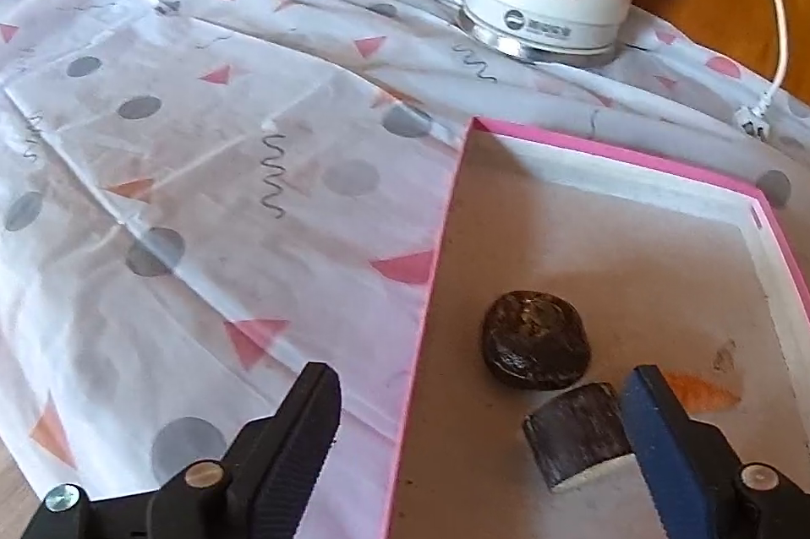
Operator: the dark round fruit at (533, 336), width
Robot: Roughly 0.040 meters
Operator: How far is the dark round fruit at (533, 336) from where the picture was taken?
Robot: Roughly 0.185 meters
